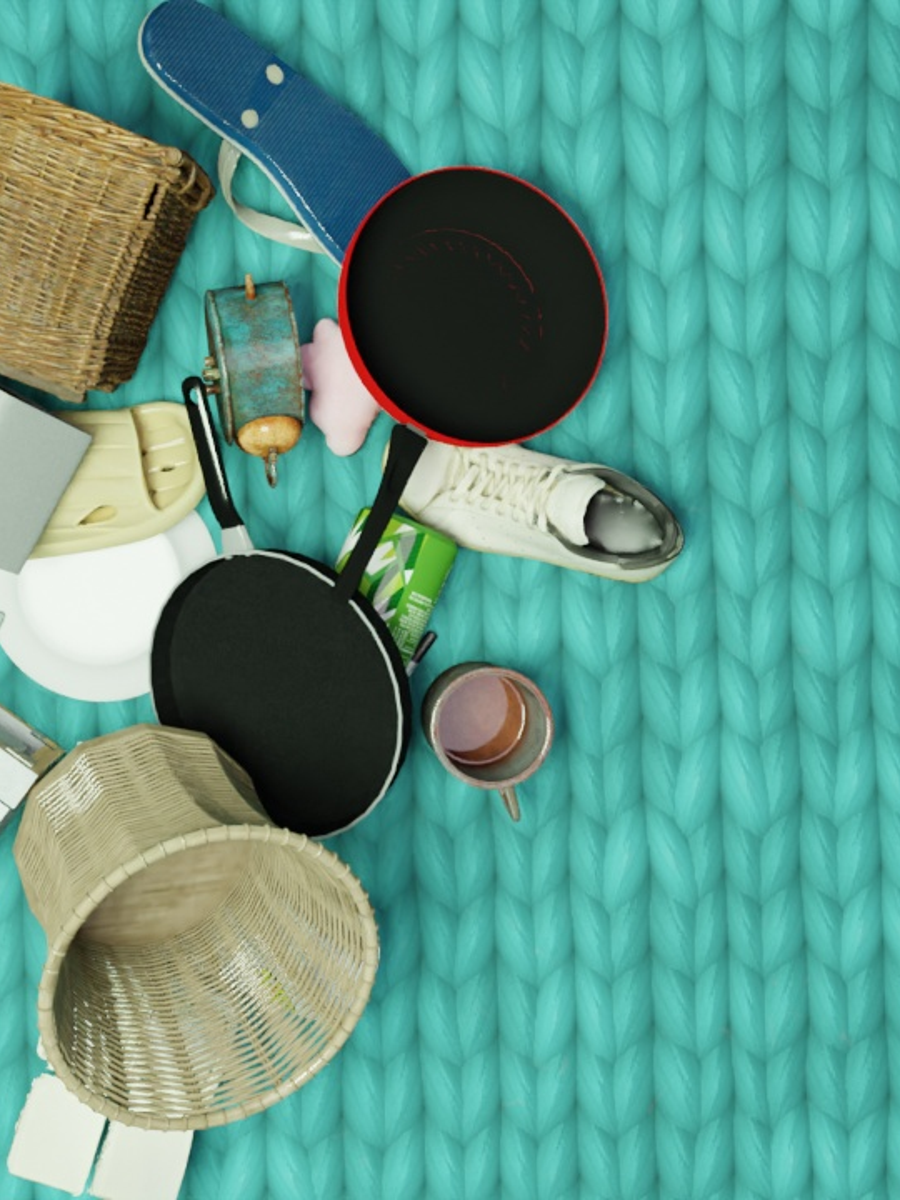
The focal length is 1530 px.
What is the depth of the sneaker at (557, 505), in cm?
116.4
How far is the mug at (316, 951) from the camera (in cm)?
118.1
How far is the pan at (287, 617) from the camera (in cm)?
113.8
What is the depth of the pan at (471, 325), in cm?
112.0
